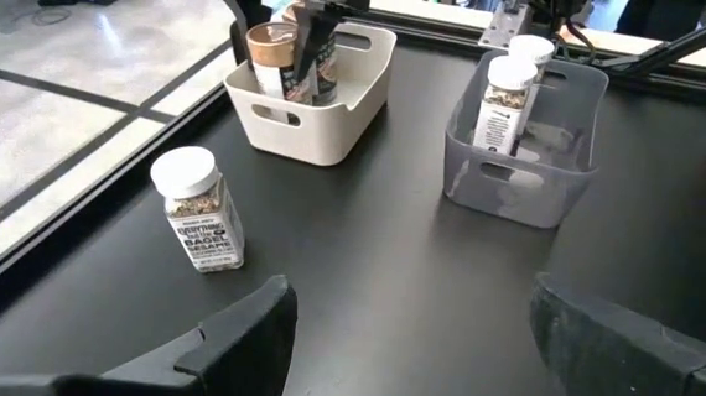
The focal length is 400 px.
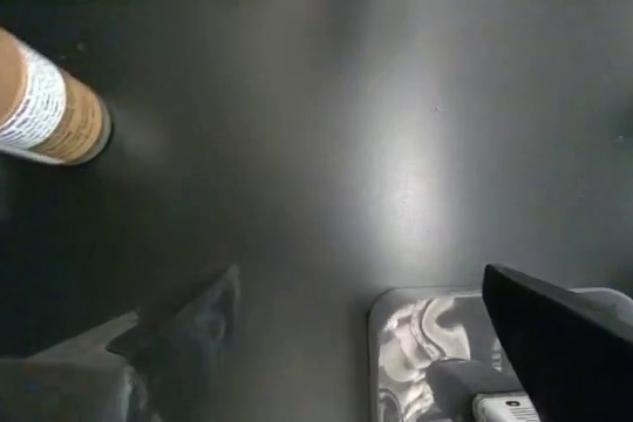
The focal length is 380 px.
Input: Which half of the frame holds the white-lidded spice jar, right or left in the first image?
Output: Left
